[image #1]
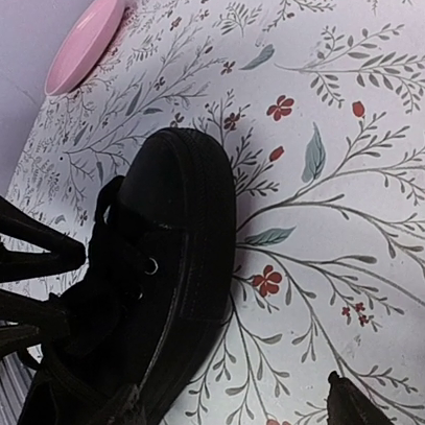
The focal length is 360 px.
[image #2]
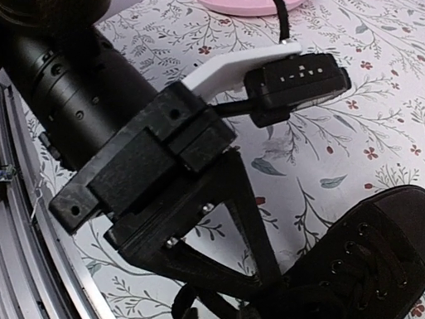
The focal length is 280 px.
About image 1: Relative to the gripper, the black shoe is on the left.
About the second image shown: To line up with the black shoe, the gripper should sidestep right.
